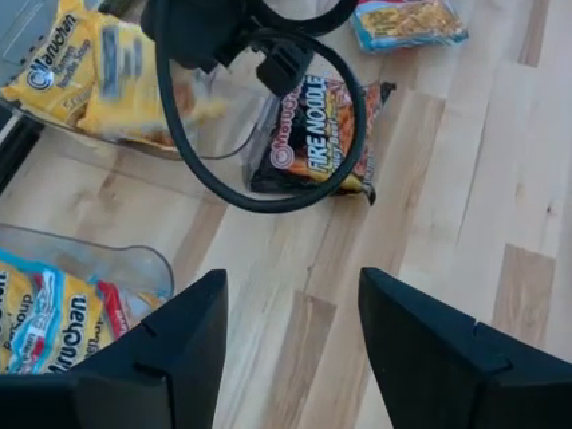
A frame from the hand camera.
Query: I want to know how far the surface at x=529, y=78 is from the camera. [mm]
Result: roughly 513 millimetres
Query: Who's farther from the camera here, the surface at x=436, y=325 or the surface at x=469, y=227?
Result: the surface at x=469, y=227
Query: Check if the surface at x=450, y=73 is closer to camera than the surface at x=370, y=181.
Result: no
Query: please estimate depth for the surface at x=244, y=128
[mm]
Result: roughly 473 millimetres
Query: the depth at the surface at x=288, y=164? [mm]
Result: roughly 426 millimetres
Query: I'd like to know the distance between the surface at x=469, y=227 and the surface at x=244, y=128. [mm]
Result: roughly 251 millimetres
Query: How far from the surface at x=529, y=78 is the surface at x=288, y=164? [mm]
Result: roughly 307 millimetres
